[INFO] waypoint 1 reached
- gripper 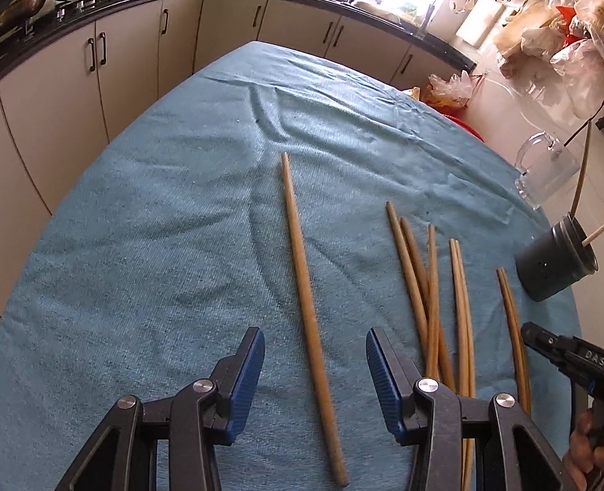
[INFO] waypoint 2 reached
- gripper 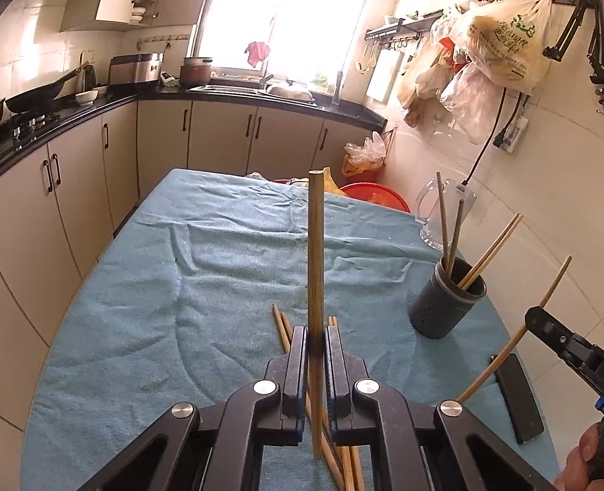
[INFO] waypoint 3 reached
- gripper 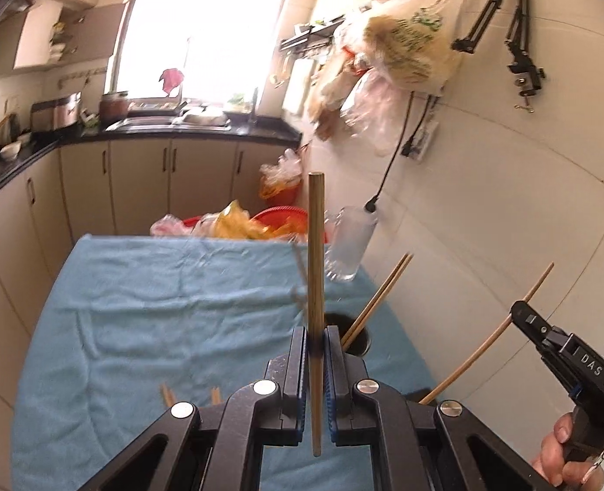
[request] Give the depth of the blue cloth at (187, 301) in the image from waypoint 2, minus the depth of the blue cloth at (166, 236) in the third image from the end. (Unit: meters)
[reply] 0.144 m
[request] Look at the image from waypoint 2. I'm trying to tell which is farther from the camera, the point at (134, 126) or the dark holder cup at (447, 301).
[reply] the point at (134, 126)
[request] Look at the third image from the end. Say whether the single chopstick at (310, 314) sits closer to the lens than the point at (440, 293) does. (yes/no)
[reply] yes
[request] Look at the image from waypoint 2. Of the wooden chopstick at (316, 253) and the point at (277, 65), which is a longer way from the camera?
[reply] the point at (277, 65)
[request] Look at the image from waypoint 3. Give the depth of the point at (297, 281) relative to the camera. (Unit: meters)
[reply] approximately 0.557 m
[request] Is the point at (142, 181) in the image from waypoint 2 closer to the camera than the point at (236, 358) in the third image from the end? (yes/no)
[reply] no
